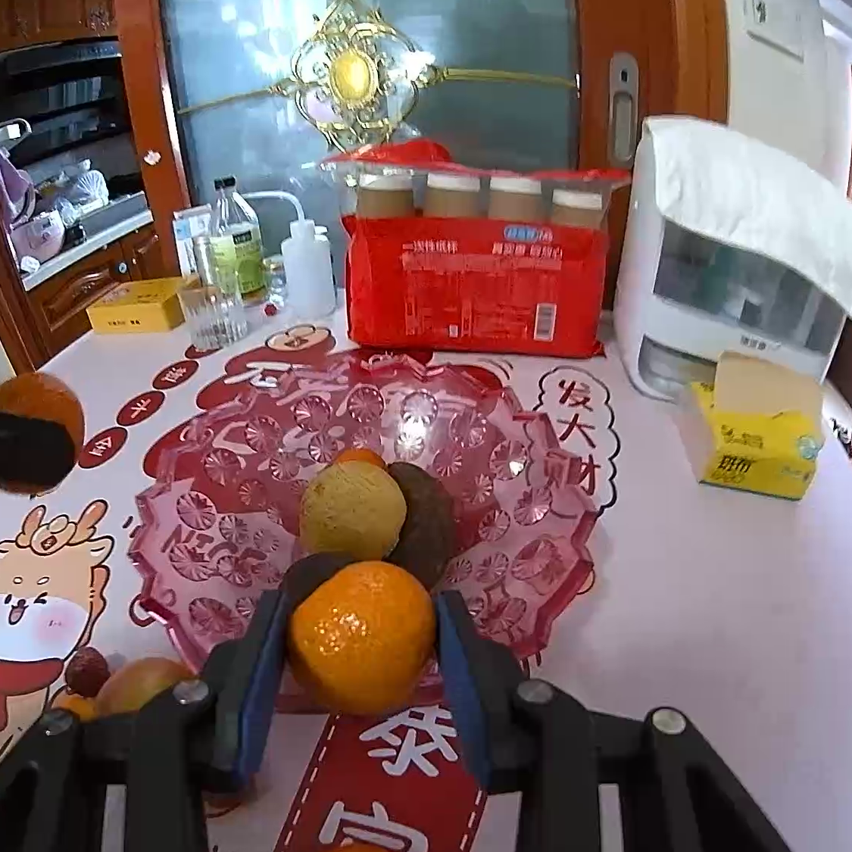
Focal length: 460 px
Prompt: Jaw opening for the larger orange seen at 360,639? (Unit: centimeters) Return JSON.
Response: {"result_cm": 3.5}

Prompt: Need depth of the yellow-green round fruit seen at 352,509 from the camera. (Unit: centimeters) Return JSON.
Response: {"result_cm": 24.9}

